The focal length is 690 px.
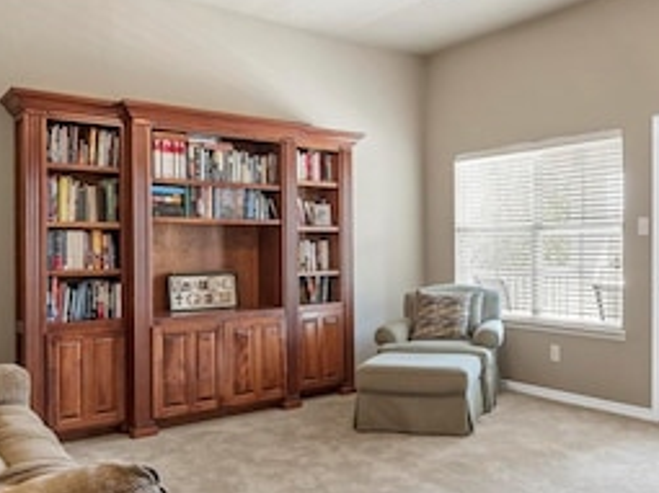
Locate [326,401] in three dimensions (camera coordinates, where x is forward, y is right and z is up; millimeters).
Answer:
(5209, 25, -1148)

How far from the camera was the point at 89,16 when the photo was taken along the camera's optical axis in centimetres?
488

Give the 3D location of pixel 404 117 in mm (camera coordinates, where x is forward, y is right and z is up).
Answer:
(6118, 705, 1148)

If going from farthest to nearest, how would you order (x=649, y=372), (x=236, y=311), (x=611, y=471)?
1. (x=236, y=311)
2. (x=649, y=372)
3. (x=611, y=471)

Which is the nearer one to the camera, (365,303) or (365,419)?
(365,419)

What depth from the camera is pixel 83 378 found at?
448cm

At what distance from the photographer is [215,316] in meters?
4.85

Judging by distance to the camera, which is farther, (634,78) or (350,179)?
(350,179)

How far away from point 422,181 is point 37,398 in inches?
135

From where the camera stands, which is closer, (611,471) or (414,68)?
(611,471)

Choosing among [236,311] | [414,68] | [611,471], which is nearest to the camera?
[611,471]

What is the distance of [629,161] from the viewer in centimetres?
441

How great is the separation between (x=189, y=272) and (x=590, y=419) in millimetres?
2978

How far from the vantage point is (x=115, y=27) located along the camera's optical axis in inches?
195

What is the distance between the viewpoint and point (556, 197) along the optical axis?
16.4 feet

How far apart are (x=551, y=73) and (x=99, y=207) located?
3.25 metres

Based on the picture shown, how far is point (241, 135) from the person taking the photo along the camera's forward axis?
4964 mm

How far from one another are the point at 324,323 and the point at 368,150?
158 centimetres

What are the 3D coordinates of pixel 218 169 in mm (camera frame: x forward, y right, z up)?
(5011, -713, 536)

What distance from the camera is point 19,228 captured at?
4.38m

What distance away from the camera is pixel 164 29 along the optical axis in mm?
5115

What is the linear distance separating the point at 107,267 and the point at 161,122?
968mm

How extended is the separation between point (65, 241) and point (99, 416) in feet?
3.55
